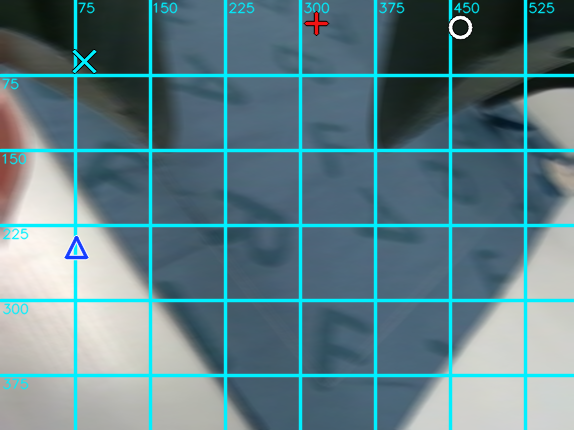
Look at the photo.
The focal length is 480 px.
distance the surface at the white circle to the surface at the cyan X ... 64 mm
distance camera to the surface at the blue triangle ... 253 mm
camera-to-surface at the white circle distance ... 83 mm
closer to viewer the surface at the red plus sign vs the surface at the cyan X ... the surface at the cyan X
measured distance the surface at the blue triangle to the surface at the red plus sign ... 362 mm
